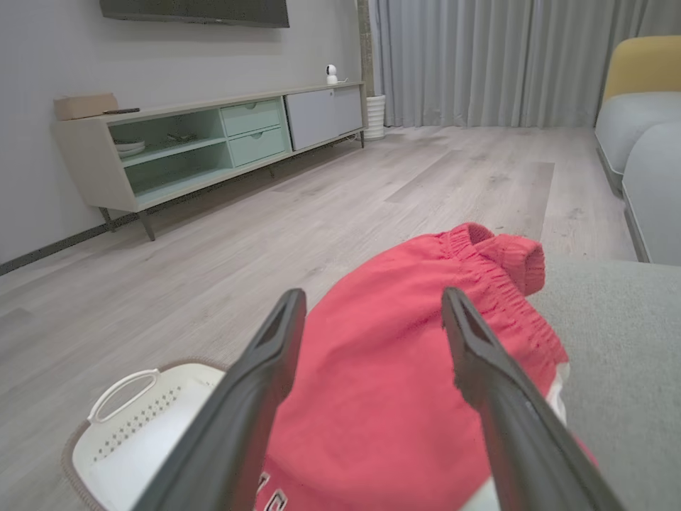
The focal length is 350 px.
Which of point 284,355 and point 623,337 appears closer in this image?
point 284,355

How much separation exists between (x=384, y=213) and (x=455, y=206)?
1.065ft

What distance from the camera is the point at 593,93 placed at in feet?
9.182

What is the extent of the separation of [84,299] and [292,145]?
139.9cm

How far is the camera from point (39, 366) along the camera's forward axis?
0.903 meters

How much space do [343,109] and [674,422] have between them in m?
2.665

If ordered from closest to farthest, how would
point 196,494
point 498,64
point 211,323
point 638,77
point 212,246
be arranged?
point 196,494 < point 211,323 < point 212,246 < point 638,77 < point 498,64

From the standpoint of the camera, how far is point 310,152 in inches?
115.85

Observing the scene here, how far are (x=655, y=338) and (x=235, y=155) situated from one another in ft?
6.243

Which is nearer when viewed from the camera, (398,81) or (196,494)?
(196,494)

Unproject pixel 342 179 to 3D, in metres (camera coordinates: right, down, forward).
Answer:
(0.015, -0.457, 2.136)

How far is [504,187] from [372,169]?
0.877 m

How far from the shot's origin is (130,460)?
53.3cm

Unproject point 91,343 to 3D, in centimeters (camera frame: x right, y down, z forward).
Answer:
(-67.0, 23.7, 96.7)

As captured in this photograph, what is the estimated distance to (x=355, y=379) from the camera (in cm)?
17.5

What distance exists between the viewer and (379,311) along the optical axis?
197 millimetres

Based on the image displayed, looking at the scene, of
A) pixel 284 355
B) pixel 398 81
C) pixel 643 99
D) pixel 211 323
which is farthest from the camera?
pixel 398 81

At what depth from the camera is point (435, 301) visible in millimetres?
190

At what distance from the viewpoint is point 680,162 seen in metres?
0.778

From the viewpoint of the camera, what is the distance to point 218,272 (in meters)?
1.244

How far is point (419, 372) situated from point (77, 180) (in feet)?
6.237

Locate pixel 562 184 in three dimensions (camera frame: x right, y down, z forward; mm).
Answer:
(1112, -360, 1648)

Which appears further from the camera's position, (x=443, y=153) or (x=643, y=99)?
(x=443, y=153)
